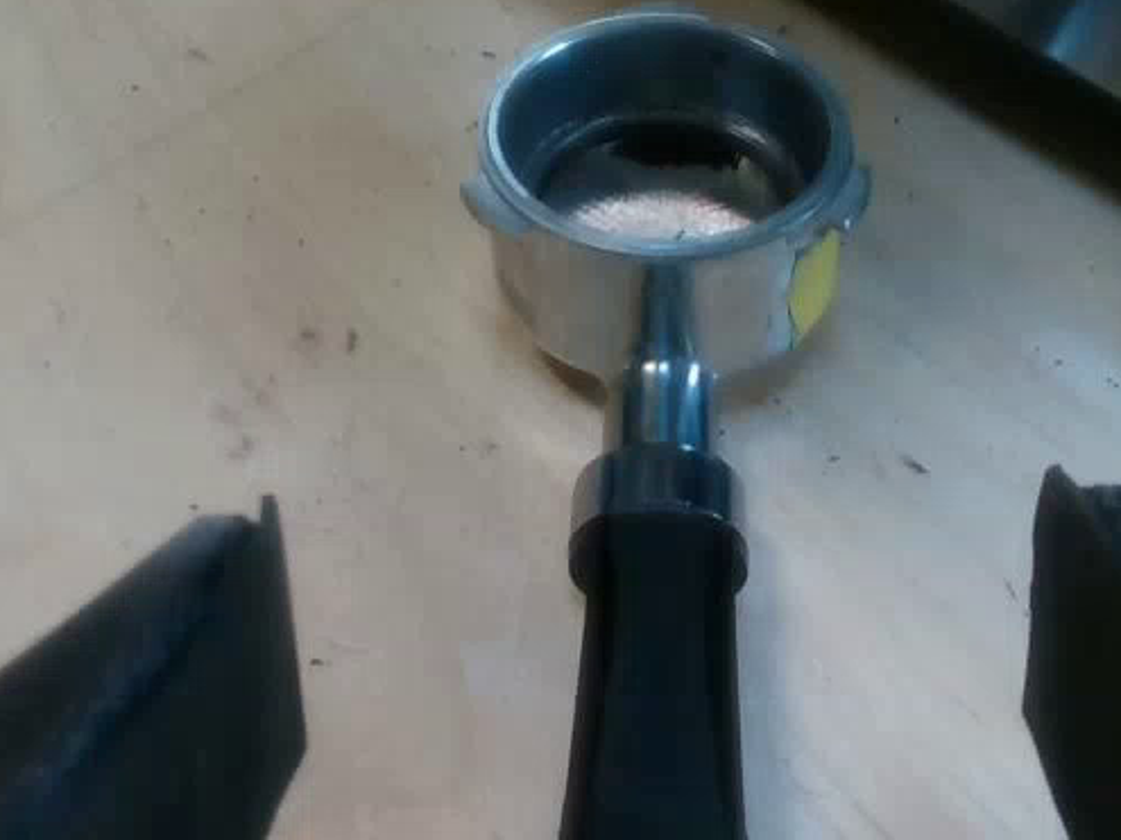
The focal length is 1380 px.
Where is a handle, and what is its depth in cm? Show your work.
Position in the image: (657, 573)
Opposite edges: (580, 675), (734, 675)
Apparent size = 734 - 580 = 154 px
Actual size ≈ 2.0 cm
Depth = focal length * actual size / apparent size = 1380 * 2.0 / 154 = 17.9 cm
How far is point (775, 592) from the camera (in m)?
0.215
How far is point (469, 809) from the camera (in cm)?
19.1
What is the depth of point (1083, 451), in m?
0.236
